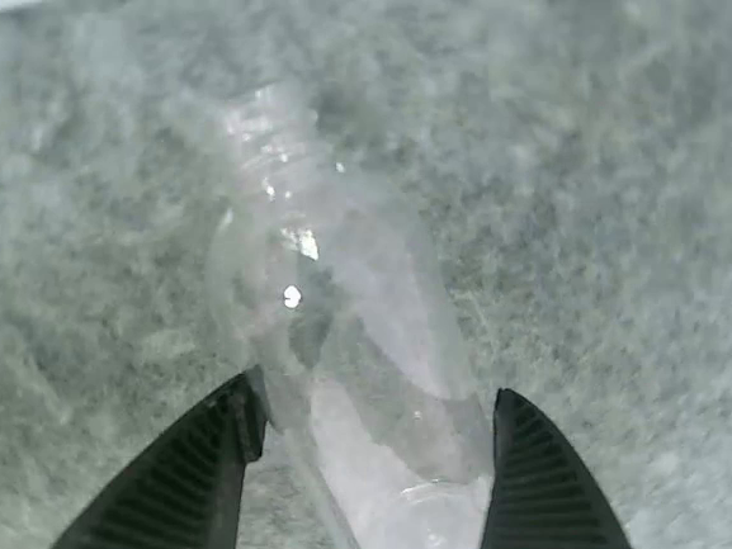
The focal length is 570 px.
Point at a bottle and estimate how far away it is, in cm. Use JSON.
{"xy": [327, 292], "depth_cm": 13.3}
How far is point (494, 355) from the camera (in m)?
0.146
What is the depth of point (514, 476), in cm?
10.1
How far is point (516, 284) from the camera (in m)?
0.139
